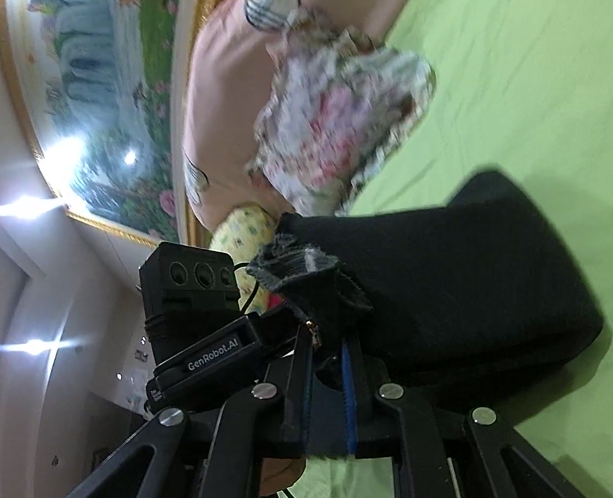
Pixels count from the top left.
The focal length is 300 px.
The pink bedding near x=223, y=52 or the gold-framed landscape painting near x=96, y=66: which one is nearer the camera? pink bedding
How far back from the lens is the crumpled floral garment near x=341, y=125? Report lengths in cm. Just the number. 43.7
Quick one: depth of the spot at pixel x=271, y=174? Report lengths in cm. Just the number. 65.6
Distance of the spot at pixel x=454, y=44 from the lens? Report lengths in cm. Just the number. 27.0
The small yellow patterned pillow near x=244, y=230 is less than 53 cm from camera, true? Nope.
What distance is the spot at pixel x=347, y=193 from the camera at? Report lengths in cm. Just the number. 54.4
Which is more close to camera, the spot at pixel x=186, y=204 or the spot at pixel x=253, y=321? spot at pixel x=253, y=321
